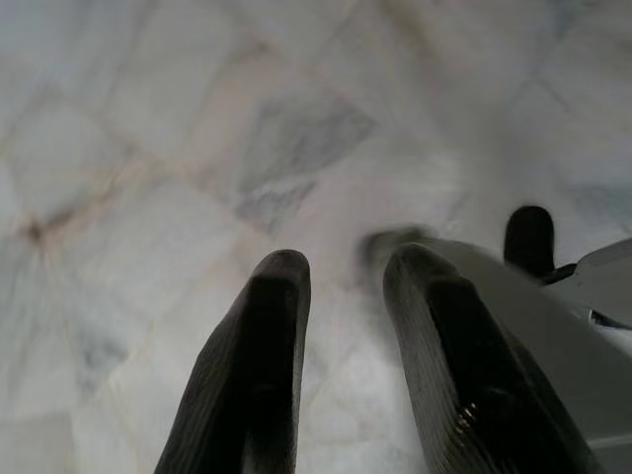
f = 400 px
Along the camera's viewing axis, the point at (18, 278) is 67.9 cm out.
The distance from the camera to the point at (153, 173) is 65.3 cm.
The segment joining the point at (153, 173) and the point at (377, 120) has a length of 37.1 cm.
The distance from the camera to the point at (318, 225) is 63.3 cm.
